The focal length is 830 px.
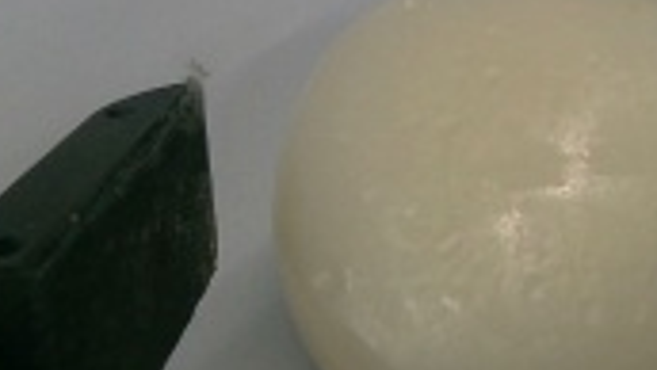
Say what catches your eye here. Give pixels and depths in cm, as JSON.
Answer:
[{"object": "ball", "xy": [548, 226], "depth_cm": 9.1}]

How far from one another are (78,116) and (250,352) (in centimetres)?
4.9

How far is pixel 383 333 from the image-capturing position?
9.1cm

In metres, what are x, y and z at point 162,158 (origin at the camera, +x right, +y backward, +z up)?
(-0.016, -0.087, 0.003)

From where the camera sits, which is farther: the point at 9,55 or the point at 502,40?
the point at 9,55

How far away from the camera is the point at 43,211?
7.5 cm

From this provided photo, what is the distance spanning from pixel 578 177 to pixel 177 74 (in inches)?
2.98

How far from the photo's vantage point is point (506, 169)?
0.094 meters

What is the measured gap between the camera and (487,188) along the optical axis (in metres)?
0.093

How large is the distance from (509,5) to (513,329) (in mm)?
40

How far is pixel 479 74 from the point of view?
98 millimetres

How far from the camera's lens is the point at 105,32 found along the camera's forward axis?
14.7cm

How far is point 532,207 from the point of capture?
0.092m

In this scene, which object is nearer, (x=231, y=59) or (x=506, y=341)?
(x=506, y=341)

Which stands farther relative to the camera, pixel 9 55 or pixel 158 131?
pixel 9 55

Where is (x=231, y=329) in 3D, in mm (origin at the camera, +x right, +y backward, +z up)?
(-13, -126, -21)

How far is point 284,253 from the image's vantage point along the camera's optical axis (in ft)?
0.331
